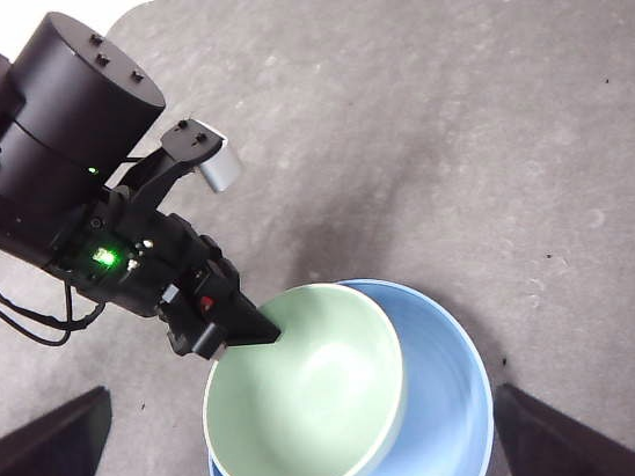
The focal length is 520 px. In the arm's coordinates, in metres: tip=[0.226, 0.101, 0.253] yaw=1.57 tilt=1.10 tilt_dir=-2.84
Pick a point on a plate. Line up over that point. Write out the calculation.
Plate: pixel (444, 462)
Where the gripper would land: below the picture
Error right in the picture: about -0.025 m
Error up in the picture: about 0.051 m
Picture right, in the arm's axes = (cos(yaw), sin(yaw)) = (cos(1.57), sin(1.57)) = (0.001, 1.000)
Picture up, in the arm's axes = (-sin(yaw), cos(yaw)) = (-1.000, 0.001)
Move = error right * picture right + error up * picture up = -0.025 * (0.001, 1.000) + 0.051 * (-1.000, 0.001) = (-0.051, -0.025) m
Goal = tip + move = (0.226, 0.101) + (-0.051, -0.025) = (0.175, 0.076) m
Length of the move = sqrt((-0.051)^2 + (-0.025)^2) = 0.057 m
Lined up before moving (within 0.02 m)? 0.057 >= 0.02, so no
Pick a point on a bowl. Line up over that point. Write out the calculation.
Bowl: pixel (311, 395)
Where the gripper would land: below the picture
Error right in the picture: about -0.102 m
Error up in the picture: about 0.099 m
Picture right, in the arm's axes = (cos(yaw), sin(yaw)) = (cos(1.57), sin(1.57)) = (0.001, 1.000)
Picture up, in the arm's axes = (-sin(yaw), cos(yaw)) = (-1.000, 0.001)
Move = error right * picture right + error up * picture up = -0.102 * (0.001, 1.000) + 0.099 * (-1.000, 0.001) = (-0.099, -0.102) m
Goal = tip + move = (0.226, 0.101) + (-0.099, -0.102) = (0.127, -0.001) m
Length of the move = sqrt((-0.099)^2 + (-0.102)^2) = 0.142 m
Lined up before moving (within 0.02 m)? 0.142 >= 0.02, so no
